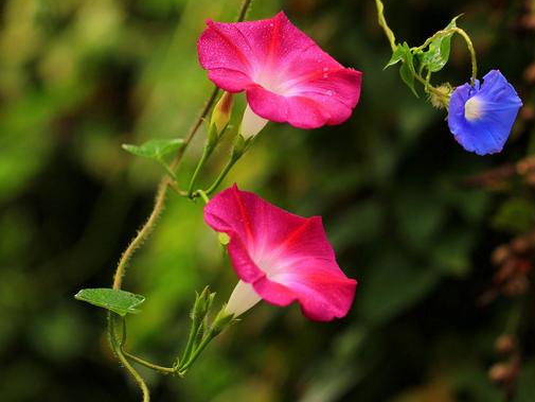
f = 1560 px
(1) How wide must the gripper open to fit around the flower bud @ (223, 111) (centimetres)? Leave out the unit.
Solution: 0.7
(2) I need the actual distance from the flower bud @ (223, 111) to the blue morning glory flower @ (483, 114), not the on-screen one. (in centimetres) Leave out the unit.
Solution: 12.0
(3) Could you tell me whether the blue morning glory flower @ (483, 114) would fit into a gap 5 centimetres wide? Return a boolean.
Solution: True
